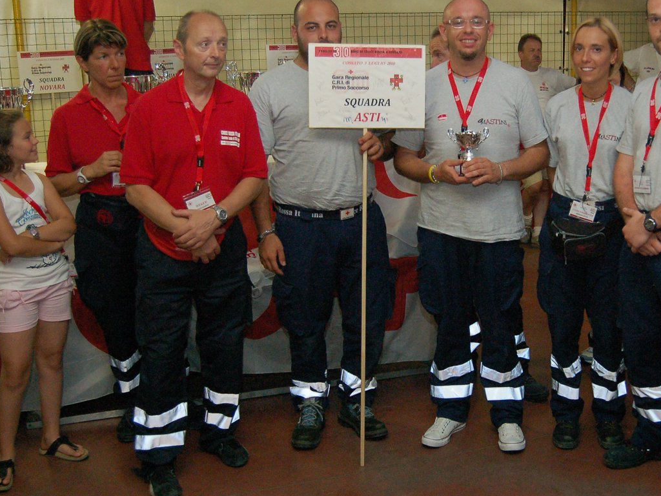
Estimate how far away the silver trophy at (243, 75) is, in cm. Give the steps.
Edges: (224, 66), (254, 82)
Real size ≈ 25.7 cm
Apparent size = √((254 − 224)² + (82 − 66)²) = 34 px
Focal length ≈ 790 px
Distance = focal length × real size / apparent size = 790 × 25.7 / 34 = 597.1 cm
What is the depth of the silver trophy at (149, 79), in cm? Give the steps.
Edges: (129, 85), (170, 69)
Real size ≈ 26.0 cm
Apparent size = √((170 − 129)² + (85 − 69)²) = 44 px
Distance = focal length × real size / apparent size = 790 × 26.0 / 44 = 466.8 cm
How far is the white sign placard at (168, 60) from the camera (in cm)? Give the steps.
Edges: (150, 61), (182, 61)
Real size ≈ 25.9 cm
Apparent size = 182 − 150 = 32 px
Distance = focal length × real size / apparent size = 790 × 25.9 / 32 = 639.4 cm
